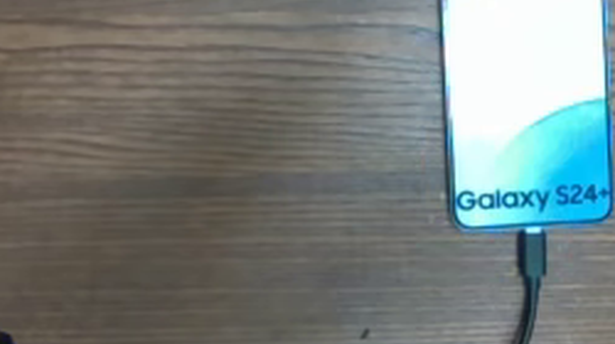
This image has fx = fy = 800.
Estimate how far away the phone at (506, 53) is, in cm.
37.0
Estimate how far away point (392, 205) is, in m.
0.365
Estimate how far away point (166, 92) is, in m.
0.355
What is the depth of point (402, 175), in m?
0.365
